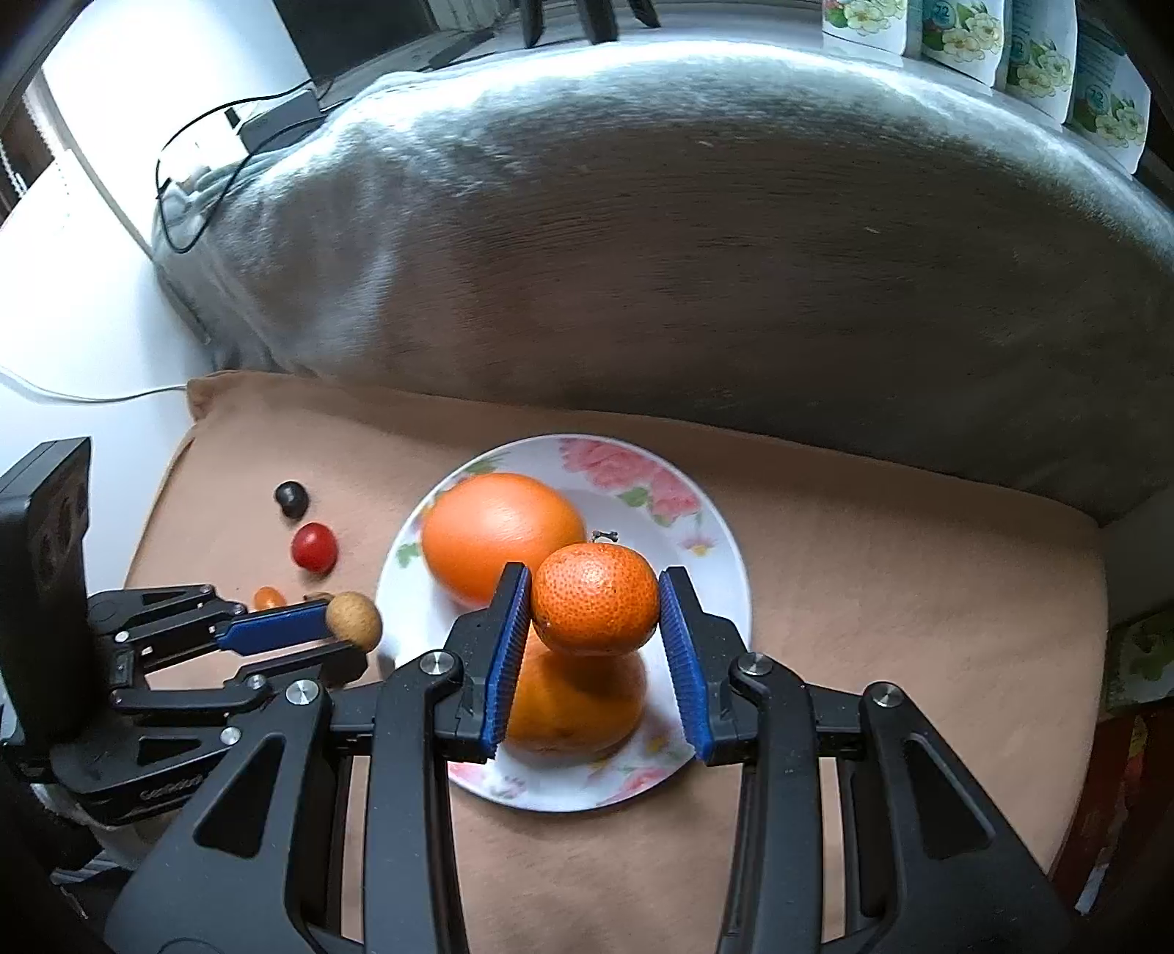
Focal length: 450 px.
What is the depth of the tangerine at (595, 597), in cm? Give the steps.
Real span ≈ 3.0 cm
Edge pixels: (595, 543), (595, 657)
Span in the image = 657 - 543 = 114 px
Distance = focal length × real span / span in the image = 450 × 3.0 / 114 = 11.8 cm
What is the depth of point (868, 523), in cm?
19.4
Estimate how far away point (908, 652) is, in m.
0.164
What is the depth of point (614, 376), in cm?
21.3
